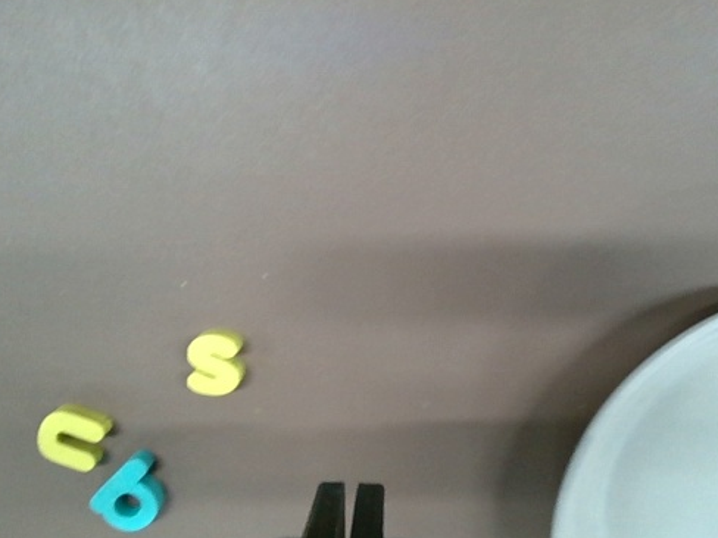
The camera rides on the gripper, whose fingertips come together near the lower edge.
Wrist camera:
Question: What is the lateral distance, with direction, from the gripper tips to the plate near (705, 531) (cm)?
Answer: right 14.6 cm

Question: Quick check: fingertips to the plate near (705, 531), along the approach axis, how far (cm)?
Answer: about 7.2 cm

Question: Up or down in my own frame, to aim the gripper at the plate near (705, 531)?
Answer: down

